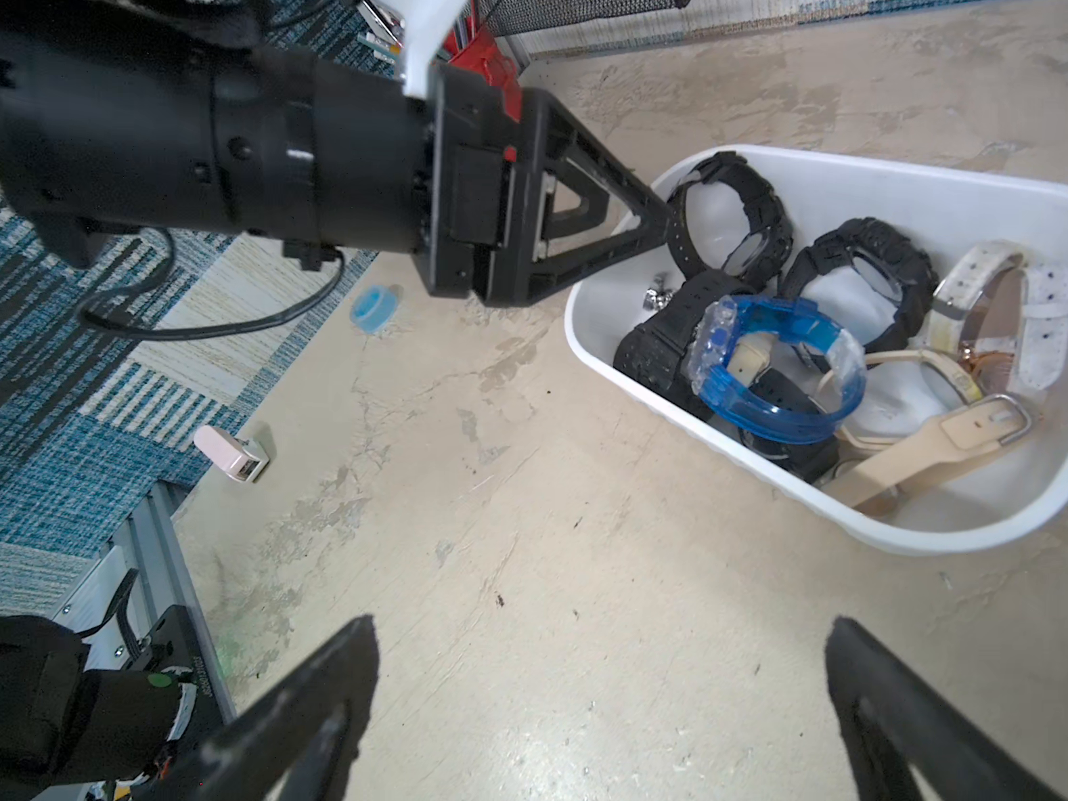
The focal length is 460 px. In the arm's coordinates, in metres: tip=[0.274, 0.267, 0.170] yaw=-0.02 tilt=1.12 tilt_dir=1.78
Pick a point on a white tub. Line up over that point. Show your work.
White tub: at (946, 206)
Spot straight below the gripper: (747, 695)
Offset right in the image ≈ 0.140 m
Offset up in the image ≈ 0.188 m
Image right, in the arm's axes = (cos(yaw), sin(yaw)) = (cos(-0.02), sin(-0.02)) = (1.000, -0.020)
Image up, in the arm's axes = (-sin(yaw), cos(yaw)) = (0.020, 1.000)
Move = offset right × image right + offset up × image up = 0.140 × (1.000, -0.020) + 0.188 × (0.020, 1.000) = (0.144, 0.185) m
Target = tip + move = (0.274, 0.267) + (0.144, 0.185) = (0.418, 0.452) m
Length of the move = √(0.144² + 0.185²) = 0.234 m
Already lined up (within 0.02 m)? 0.234 ≥ 0.02, so no
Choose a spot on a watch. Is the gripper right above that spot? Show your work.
Watch: at (757, 261)
Spot straight below the gripper: (747, 695)
Offset right in the image ≈ 0.050 m
Offset up in the image ≈ 0.207 m
Image right, in the arm's axes = (cos(yaw), sin(yaw)) = (cos(-0.02), sin(-0.02)) = (1.000, -0.020)
Image up, in the arm's axes = (-sin(yaw), cos(yaw)) = (0.020, 1.000)
Move = offset right × image right + offset up × image up = 0.050 × (1.000, -0.020) + 0.207 × (0.020, 1.000) = (0.054, 0.206) m
Target = tip + move = (0.274, 0.267) + (0.054, 0.206) = (0.328, 0.473) m
Length of the move = √(0.054² + 0.206²) = 0.213 m
Lined up (within 0.02 m)? 0.213 ≥ 0.02, so no
